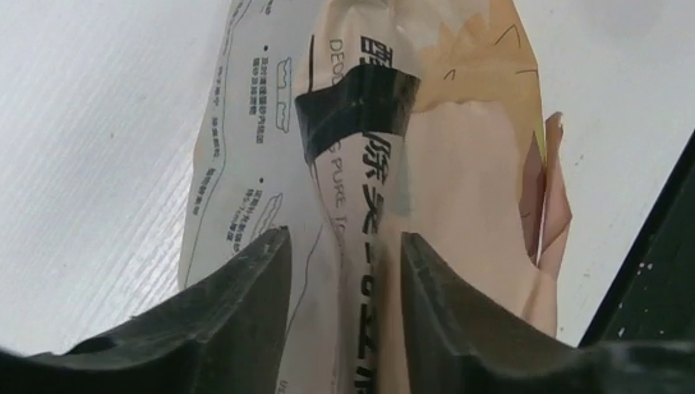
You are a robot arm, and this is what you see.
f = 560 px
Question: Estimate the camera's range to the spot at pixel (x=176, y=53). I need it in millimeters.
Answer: About 267 mm.

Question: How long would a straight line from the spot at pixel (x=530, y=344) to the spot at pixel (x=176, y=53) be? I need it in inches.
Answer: 9.4 in

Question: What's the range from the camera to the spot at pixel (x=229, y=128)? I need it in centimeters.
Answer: It's roughly 19.6 cm from the lens.

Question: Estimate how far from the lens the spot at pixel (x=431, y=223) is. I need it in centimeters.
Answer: 16.9 cm.

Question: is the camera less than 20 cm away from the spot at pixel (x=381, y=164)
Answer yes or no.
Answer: Yes

